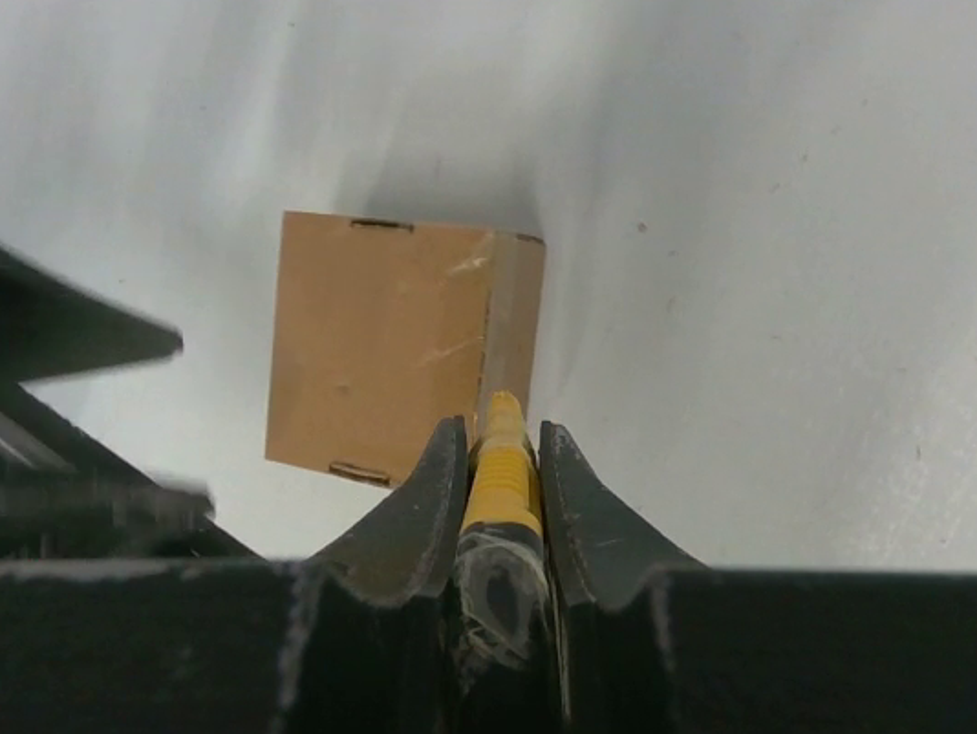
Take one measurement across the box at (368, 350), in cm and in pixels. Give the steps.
Real size ≈ 11.6 cm
Endpoints: (272, 342), (531, 364)
Apparent size = √((531 - 272)² + (364 - 342)²) = 260 px
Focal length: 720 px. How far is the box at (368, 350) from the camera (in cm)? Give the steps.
Distance = focal length · real size / apparent size = 720 · 11.6 / 260 = 32.1 cm
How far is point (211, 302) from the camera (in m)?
0.41
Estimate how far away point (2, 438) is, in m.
0.47
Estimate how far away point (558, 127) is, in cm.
32.6
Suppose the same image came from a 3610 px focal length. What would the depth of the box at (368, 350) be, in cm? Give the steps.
Distance = focal length · real size / apparent size = 3610 · 11.6 / 260 = 161.1 cm
